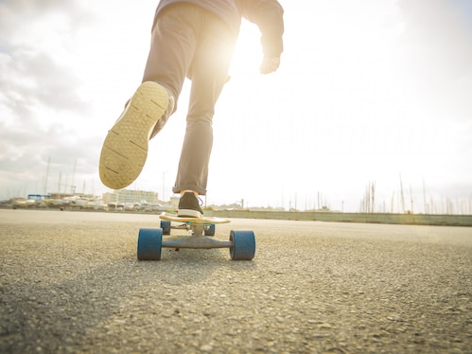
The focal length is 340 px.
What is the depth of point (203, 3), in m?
0.942
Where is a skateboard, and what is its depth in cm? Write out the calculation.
Location: (193, 238)
Edges: (138, 236), (254, 239)
Apparent size = sqrt((254 - 138)^2 + (239 - 236)^2) = 116 px
Actual size: about 26.8 cm
Depth = focal length * actual size / apparent size = 340 * 26.8 / 116 = 78.6 cm
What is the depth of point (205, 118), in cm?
95.6
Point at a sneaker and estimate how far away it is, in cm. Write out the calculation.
Location: (131, 136)
Edges: (108, 186), (156, 83)
Apparent size = sqrt((156 - 108)^2 + (186 - 83)^2) = 114 px
Actual size: about 25.1 cm
Depth = focal length * actual size / apparent size = 340 * 25.1 / 114 = 74.9 cm
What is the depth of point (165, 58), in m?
0.875
